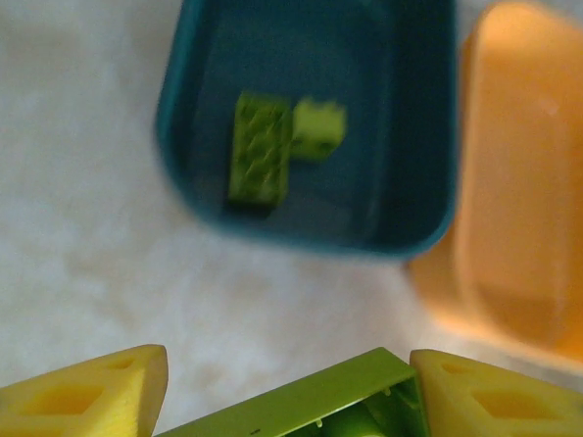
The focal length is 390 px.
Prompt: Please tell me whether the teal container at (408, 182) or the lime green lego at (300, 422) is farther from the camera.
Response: The teal container lies farther out.

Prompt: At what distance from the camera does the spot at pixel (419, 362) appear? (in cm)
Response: I'd say 8.4 cm.

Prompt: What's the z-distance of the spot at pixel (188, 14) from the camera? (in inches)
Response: Looks like 7.6 in.

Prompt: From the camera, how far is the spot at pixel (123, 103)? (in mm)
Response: I'd say 238 mm.

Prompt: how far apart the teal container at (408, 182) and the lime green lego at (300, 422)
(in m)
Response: Somewhere around 0.205 m.

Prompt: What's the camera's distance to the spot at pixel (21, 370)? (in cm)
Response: It's roughly 18.8 cm from the lens.

